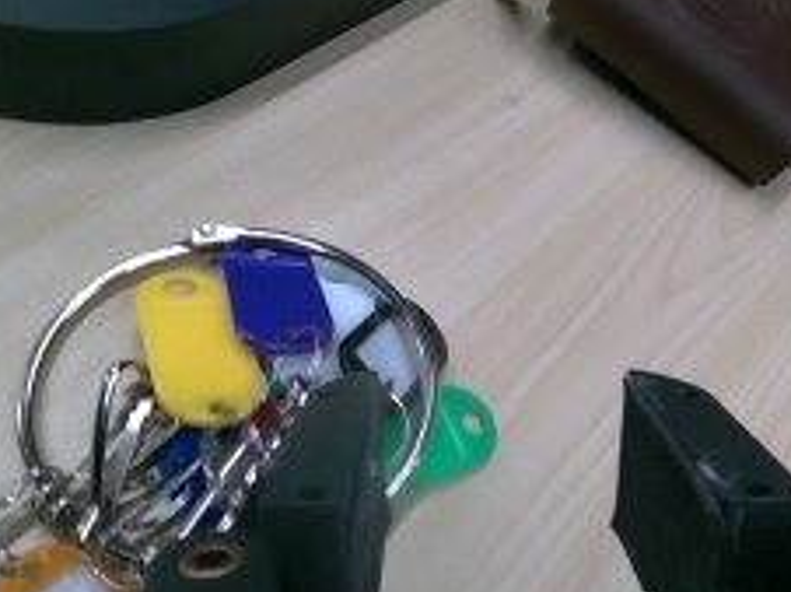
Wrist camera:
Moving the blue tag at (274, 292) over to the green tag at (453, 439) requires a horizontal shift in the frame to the right.
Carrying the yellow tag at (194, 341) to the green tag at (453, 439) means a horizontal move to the right in the frame.
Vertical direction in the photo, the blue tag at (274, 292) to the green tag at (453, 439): down.
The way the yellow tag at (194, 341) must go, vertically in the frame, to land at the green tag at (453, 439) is down.
